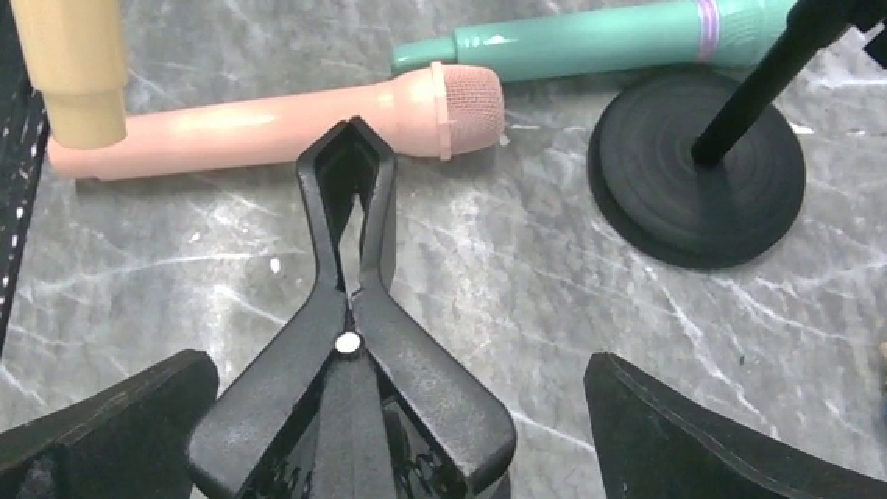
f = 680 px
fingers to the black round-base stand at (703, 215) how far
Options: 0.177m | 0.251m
0.251m
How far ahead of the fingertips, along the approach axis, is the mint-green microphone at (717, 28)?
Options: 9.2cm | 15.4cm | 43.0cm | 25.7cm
25.7cm
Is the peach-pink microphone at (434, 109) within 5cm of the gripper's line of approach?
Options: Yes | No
No
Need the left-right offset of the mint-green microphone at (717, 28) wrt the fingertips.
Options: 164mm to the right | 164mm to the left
164mm to the right
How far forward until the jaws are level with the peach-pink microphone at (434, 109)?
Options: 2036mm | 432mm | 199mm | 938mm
199mm
